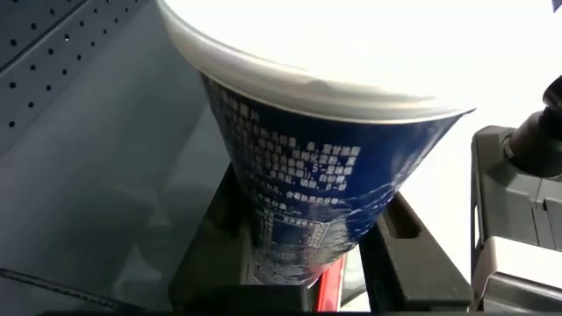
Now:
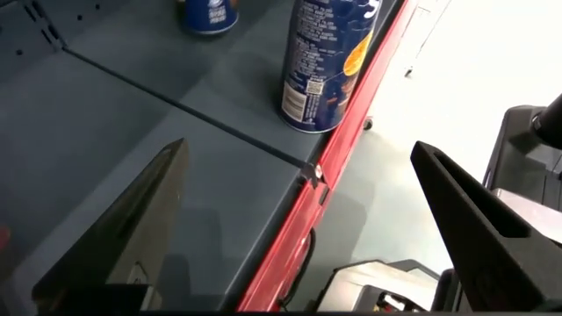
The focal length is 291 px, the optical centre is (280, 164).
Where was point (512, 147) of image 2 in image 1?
[491, 180]
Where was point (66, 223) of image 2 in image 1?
out of view
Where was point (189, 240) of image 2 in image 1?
out of view
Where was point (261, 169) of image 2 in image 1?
out of view
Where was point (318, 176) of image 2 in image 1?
out of view
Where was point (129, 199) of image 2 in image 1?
on the gripper
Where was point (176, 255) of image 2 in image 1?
out of view
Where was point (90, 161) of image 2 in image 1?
out of view
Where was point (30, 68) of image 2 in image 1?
out of view
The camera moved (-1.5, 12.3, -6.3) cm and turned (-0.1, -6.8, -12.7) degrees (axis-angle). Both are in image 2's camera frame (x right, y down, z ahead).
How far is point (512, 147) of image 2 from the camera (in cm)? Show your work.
Match in image 1: (491, 180)
Lens distortion: small
With the camera's turn undone = (491, 180) rotated by (0.1, 6.8, 12.7) degrees = (539, 236)
Parallax in y = 236 - 147 = 89 px
Pixels from centre = 236 - 164 = 72 px
Depth = (focal length * move down - pixels from centre * move ahead) / parallax = (291 * 12.3 - 72 * (-6.3)) / 89 = (3579.3 - (-453.6)) / 89 = 4032.9 / 89 = 45.3 cm
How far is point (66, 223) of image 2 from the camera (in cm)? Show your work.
Match in image 1: out of view, so can't triangulate
Estimated depth ≈ 21.4 cm
